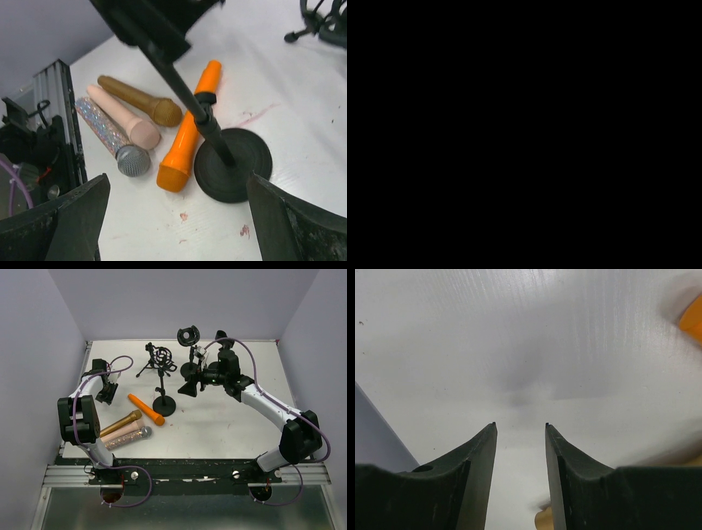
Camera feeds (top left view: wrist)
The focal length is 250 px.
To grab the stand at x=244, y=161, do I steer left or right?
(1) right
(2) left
(1)
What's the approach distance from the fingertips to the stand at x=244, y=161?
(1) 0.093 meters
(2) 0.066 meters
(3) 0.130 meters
(3)
